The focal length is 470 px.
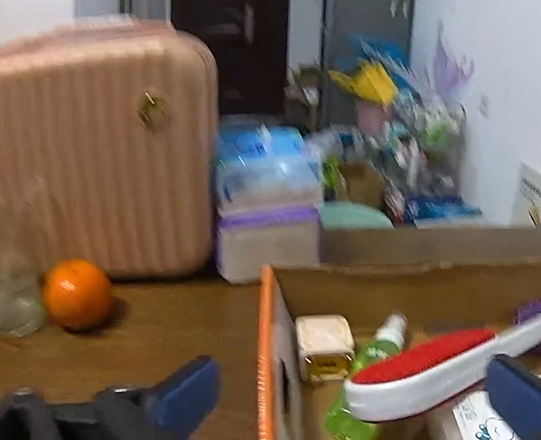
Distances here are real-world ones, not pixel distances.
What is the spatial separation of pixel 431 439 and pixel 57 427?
26.0 cm

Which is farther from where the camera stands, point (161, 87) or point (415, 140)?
point (415, 140)

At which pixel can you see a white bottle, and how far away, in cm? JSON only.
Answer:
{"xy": [472, 433], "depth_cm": 22.6}

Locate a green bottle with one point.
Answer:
(350, 431)

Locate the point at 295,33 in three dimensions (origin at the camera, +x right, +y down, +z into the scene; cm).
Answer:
(18.9, -182.6, 437.5)

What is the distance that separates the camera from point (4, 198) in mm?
415

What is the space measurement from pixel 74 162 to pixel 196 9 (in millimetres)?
4394

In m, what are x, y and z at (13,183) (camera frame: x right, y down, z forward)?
(-0.254, -0.038, 0.411)

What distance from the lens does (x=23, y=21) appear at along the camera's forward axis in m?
2.244

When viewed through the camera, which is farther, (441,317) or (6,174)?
(6,174)

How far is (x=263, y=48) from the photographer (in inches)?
174.59

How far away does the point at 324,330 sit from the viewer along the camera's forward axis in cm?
34.2

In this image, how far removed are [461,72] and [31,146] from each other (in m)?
1.998

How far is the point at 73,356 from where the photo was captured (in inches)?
14.55

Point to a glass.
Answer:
[7,294]

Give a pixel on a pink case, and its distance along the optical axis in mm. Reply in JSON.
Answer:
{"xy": [74, 152], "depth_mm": 406}

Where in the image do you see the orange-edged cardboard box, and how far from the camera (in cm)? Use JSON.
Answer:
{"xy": [266, 348], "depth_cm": 26.8}

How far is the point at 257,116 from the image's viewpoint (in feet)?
15.384

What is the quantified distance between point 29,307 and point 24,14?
8.244 ft

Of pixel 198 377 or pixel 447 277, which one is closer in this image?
pixel 198 377

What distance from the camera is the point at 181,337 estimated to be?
394 mm

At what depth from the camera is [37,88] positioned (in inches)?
15.01
